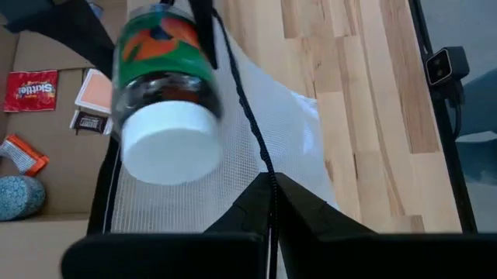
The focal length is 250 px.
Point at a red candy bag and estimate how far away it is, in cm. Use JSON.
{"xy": [31, 88], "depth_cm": 43.5}
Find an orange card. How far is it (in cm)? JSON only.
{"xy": [98, 88], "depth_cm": 41.6}
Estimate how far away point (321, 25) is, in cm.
44.3
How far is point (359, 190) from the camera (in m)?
0.38
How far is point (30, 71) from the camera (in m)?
0.44
